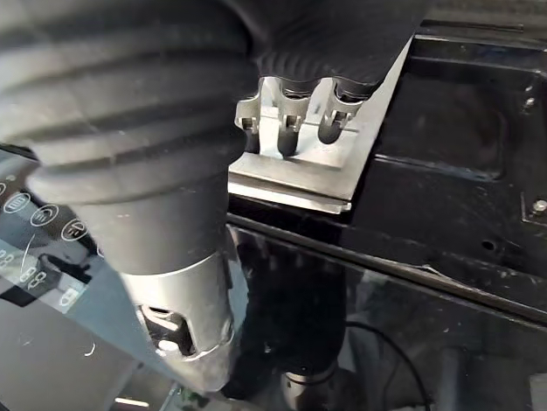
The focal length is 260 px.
(1) What's the camera's distance to the silver metal plate at pixel 297,175? (Unit: m)
Solution: Roughly 0.183 meters
(2) Compute the depth of point 490,386 in camera coordinates. (Unit: m)
Solution: Roughly 0.102 meters
(3) depth from camera for point 322,127
(Unit: m)
Solution: Roughly 0.194 meters
(4) camera to point 475,296 distance pls
(Unit: m)
Solution: Roughly 0.126 meters
(5) How far back from the lens is point 171,290? (Unit: m)
Solution: Roughly 0.062 meters
